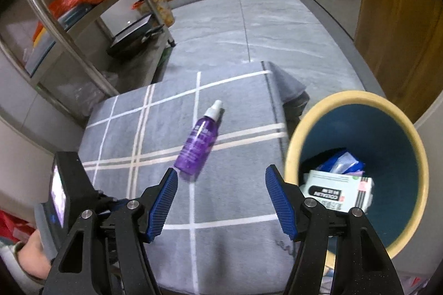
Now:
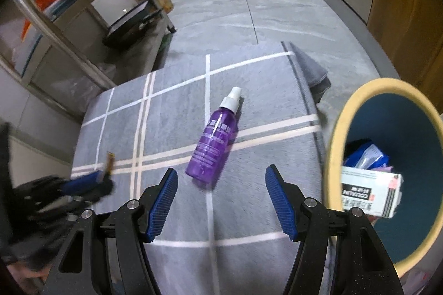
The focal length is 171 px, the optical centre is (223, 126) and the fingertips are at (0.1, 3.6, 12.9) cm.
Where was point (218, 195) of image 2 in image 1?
[199, 186]
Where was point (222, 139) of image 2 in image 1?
[204, 141]
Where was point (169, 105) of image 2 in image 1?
[165, 113]
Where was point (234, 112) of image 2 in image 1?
[215, 120]
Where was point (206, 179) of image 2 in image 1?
[190, 172]
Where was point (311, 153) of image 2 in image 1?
[275, 154]
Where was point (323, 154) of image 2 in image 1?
[287, 155]
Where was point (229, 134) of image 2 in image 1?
[210, 137]
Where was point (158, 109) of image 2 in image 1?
[155, 116]
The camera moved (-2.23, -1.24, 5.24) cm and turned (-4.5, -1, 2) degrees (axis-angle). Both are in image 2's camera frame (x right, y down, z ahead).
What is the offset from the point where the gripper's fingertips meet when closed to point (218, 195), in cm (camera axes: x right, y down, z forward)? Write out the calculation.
In image 1: (199, 186)
Lens distortion: small
Corrected for the turn = (199, 186) rotated by (4.5, 1, -2) degrees = (204, 172)
Parallax in y = 172 − 195 = -23 px
Pixels from centre = 172 − 126 = 46 px
Depth = (focal length × move down − pixels from centre × move ahead) ÷ parallax = (171 × (-1.24) − 46 × 5.24) ÷ (-23) = (-212.04 − 241.04) ÷ (-23) = -453.08 ÷ (-23) = 19.7 cm
Right of the camera ≈ -0.5 cm
Down from the camera ≈ 8.4 cm
From the fingertips = (right, down, depth) − fingertips = (-0.5, 8.4, 19.7) − (0.1, 3.6, 12.9) = (-0.6, 4.8, 6.8) cm
If I closed now, would that point be between the fingertips? no
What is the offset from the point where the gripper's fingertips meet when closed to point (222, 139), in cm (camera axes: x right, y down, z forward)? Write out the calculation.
In image 1: (204, 141)
Lens distortion: small
Corrected for the turn = (204, 141) rotated by (4.5, 1, -2) degrees = (207, 128)
Parallax in x = 207 − 222 = -15 px
Pixels from centre = 207 − 223 = -16 px
Depth = (focal length × move right − pixels from centre × move ahead) ÷ parallax = (171 × (-2.23) − (-16) × 5.24) ÷ (-15) = (-381.33 − (-83.84)) ÷ (-15) = -297.49 ÷ (-15) = 19.8 cm
Right of the camera = (x − centre x) × depth ÷ focal length = (222 − 223) × 19.8 ÷ 171 = -0.1 cm
Down from the camera = (y − centre y) × depth ÷ focal length = (139 − 126) × 19.8 ÷ 171 = 1.5 cm
From the fingertips = (right, down, depth) − fingertips = (-0.1, 1.5, 19.8) − (0.1, 3.6, 12.9) = (-0.2, -2.1, 6.9) cm
If I closed now, would that point be between the fingertips? no
